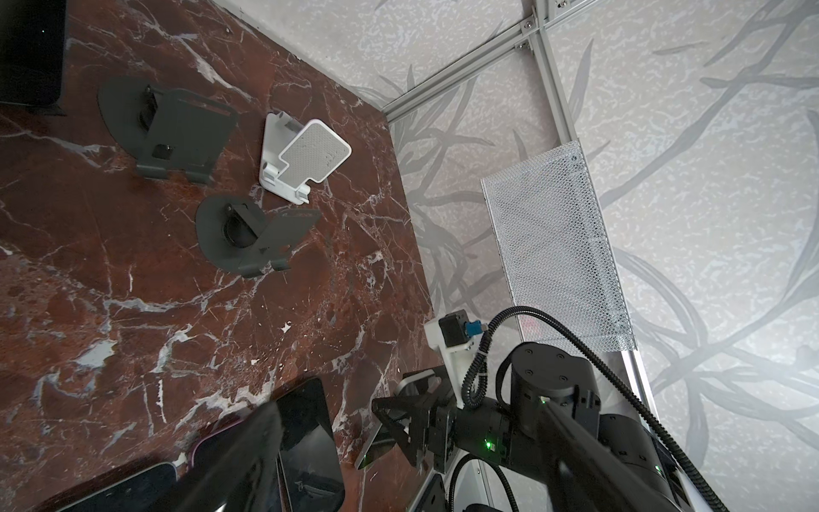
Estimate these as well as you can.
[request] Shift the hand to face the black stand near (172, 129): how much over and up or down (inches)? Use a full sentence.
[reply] The sideways and vertical offset from the gripper's axis to the black stand near (172, 129) is 7.7 inches left and 2.7 inches up.
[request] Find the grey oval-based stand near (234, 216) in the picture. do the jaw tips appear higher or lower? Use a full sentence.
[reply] The jaw tips are lower in the picture.
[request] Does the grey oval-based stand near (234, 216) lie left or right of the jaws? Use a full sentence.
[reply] From the hand's current position, the grey oval-based stand near (234, 216) is to the left.
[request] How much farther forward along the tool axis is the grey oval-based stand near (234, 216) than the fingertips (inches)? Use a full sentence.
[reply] Along the tool axis, the grey oval-based stand near (234, 216) sits beyond the tool tip by 9.3 inches.
